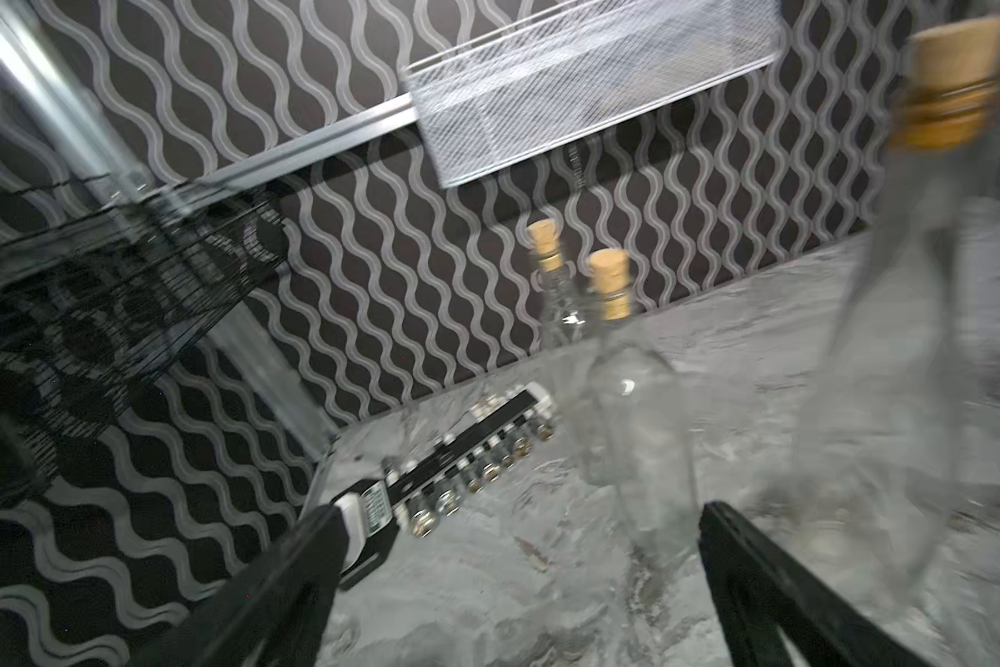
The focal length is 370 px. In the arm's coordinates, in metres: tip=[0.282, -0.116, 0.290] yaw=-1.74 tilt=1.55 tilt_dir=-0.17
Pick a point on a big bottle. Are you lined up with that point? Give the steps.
Big bottle: pixel (924, 346)
Going straight down, the gripper lands: below the picture
Offset right in the picture ≈ 0.174 m
Offset up in the picture ≈ 0.084 m
Picture right, in the arm's axes = (cos(yaw), sin(yaw)) = (cos(-1.74), sin(-1.74)) = (-0.168, -0.986)
Picture up, in the arm's axes = (-sin(yaw), cos(yaw)) = (0.986, -0.168)
Move = offset right × picture right + offset up × picture up = 0.174 × (-0.168, -0.986) + 0.084 × (0.986, -0.168) = (0.054, -0.186) m
Target = tip + move = (0.282, -0.116) + (0.054, -0.186) = (0.336, -0.302) m
Length of the move = √(0.054² + (-0.186)²) = 0.194 m
Lined up (within 0.02 m)? 0.194 ≥ 0.02, so no
